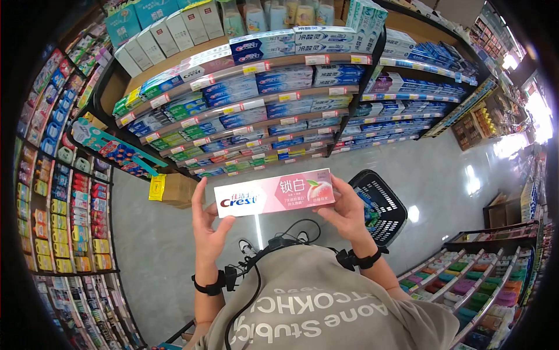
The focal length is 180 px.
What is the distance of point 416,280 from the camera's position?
1048 mm

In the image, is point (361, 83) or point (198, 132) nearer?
point (361, 83)

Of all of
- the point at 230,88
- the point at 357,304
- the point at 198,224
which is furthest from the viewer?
the point at 230,88

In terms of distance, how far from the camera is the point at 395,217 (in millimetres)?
1170

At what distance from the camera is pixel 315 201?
0.930 feet

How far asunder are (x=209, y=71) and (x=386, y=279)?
828 mm

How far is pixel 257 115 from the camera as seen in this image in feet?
2.788

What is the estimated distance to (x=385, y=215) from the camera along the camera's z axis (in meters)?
1.322

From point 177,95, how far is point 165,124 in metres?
0.190

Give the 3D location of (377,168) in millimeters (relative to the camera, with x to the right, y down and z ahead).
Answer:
(925, -100, 1653)

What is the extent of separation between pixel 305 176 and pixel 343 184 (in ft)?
0.240

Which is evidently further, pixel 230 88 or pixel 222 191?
pixel 230 88

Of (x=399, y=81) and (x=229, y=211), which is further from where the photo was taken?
(x=399, y=81)

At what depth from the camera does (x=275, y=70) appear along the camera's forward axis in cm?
60.9

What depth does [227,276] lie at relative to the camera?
1.162ft

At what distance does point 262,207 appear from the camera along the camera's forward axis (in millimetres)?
293

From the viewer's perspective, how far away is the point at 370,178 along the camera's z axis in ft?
3.973

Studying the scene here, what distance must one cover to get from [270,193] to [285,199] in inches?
1.06

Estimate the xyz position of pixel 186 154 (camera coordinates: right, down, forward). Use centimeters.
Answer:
(-64.6, -15.3, 101.9)

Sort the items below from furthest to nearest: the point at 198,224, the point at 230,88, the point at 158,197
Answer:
the point at 158,197, the point at 230,88, the point at 198,224

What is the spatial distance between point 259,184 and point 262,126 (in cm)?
78.8

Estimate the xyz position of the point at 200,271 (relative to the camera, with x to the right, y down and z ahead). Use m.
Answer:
(-0.181, 0.195, 0.311)

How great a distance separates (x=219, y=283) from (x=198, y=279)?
0.056 m
